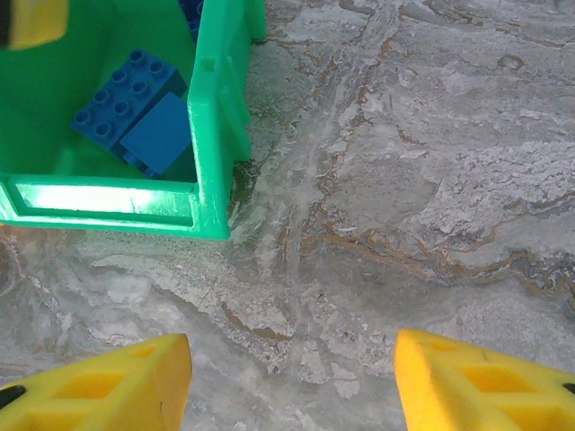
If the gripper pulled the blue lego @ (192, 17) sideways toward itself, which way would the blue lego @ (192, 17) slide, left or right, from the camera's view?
right
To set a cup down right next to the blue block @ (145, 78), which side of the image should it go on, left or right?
left
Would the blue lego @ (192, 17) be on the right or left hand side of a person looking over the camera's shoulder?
left
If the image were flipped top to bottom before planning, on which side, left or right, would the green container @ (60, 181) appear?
left
